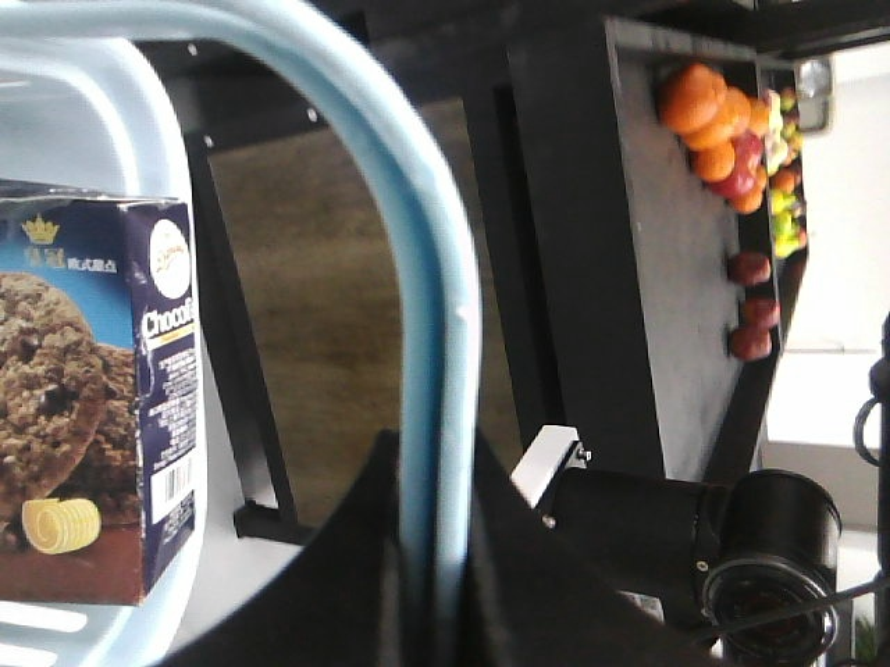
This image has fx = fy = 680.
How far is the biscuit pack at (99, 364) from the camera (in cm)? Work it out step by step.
True size ≈ 12.9 cm
Opposite edges: (99, 195), (99, 602)
Size in pixels = 602 - 195 = 407 px
Distance from the camera = focal length × true size / size in pixels = 680 × 12.9 / 407 = 21.6 cm
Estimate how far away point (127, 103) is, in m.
0.233
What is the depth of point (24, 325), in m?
0.214
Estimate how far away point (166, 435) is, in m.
0.230
